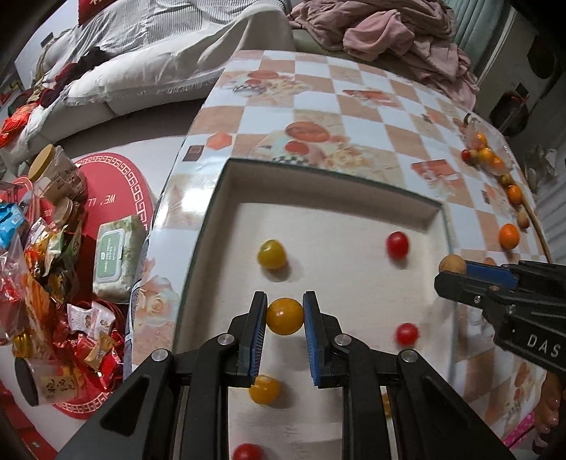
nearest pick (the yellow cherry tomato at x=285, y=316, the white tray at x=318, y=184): The yellow cherry tomato
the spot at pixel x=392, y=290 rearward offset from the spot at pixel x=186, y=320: 3.8 cm
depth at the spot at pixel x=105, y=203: 39.6 cm
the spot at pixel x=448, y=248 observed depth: 15.7 cm
